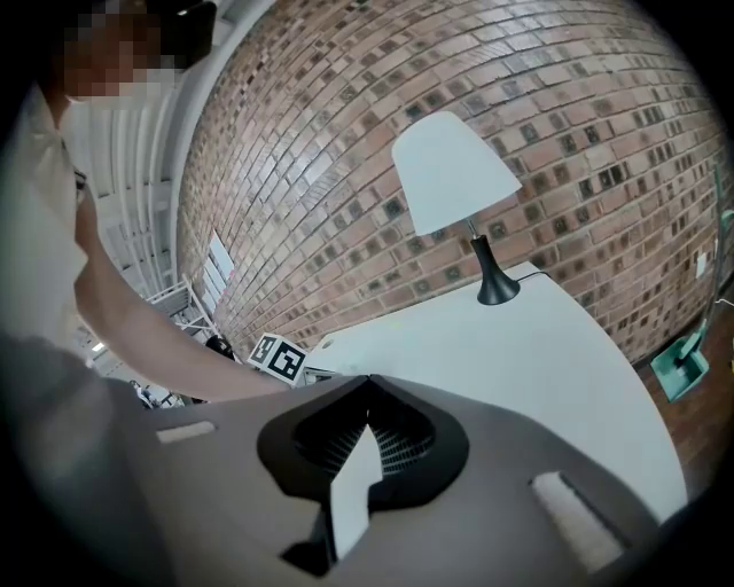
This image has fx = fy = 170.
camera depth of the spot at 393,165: 0.390 m
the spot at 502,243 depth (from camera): 0.367 m
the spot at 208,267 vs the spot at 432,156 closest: the spot at 432,156
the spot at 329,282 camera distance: 0.646 m
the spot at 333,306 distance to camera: 0.694 m
